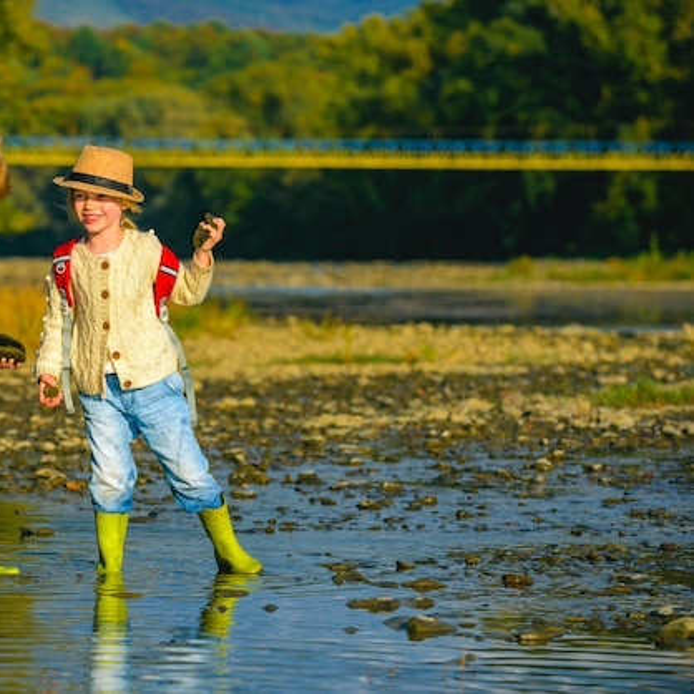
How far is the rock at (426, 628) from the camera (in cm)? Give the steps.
Endpoints: (407, 635), (451, 625)
True size ≈ 16.5 cm
Apparent size = √((451 - 407)² + (635 - 625)²) = 45 px
Focal length ≈ 3810 px
Depth = focal length · true size / apparent size = 3810 · 16.5 / 45 = 1397.0 cm
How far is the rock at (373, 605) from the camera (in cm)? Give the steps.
Endpoints: (347, 606), (400, 604)
True size ≈ 20.5 cm
Apparent size = √((400 - 347)² + (606 - 604)²) = 53 px
Depth = focal length · true size / apparent size = 3810 · 20.5 / 53 = 1473.7 cm
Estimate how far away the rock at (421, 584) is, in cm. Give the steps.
Endpoints: (403, 587), (441, 582)
True size ≈ 15.7 cm
Apparent size = √((441 - 403)² + (587 - 582)²) = 38 px
Depth = focal length · true size / apparent size = 3810 · 15.7 / 38 = 1574.1 cm
